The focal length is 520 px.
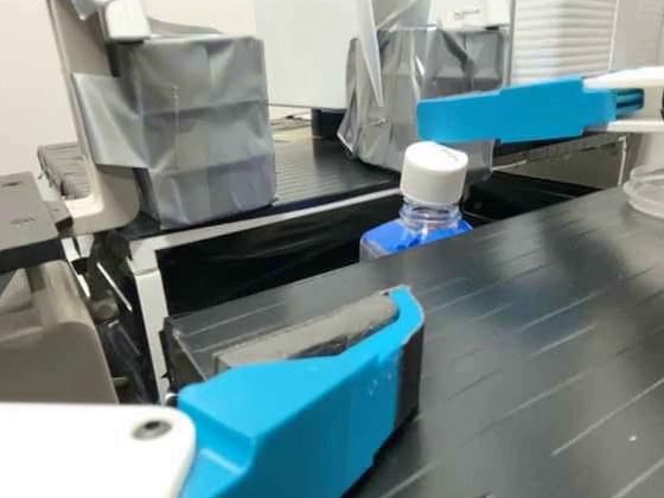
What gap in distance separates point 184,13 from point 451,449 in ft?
3.345

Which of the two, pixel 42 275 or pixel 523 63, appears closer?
pixel 42 275

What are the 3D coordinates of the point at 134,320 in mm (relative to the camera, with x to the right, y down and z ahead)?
(-122, 44, 324)

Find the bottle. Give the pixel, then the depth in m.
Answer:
[419,225], 0.292 m

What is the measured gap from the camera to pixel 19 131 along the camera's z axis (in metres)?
0.886

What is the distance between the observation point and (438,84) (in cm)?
36.4

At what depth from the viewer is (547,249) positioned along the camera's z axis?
0.244 m

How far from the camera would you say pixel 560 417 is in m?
0.134

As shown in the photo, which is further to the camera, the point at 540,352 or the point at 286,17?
the point at 286,17

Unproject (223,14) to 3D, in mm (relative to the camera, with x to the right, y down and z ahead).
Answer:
(-208, -452, 1000)

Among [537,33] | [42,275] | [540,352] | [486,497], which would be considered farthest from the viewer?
[537,33]

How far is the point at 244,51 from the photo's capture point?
297 millimetres

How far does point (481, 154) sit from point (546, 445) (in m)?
0.318

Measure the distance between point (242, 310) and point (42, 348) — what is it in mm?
135

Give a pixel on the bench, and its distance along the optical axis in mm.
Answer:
(579,312), 187 mm

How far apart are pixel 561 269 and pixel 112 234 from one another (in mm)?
248

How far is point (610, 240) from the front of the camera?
253 mm

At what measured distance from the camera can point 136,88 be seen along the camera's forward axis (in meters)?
0.271

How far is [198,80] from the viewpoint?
283mm
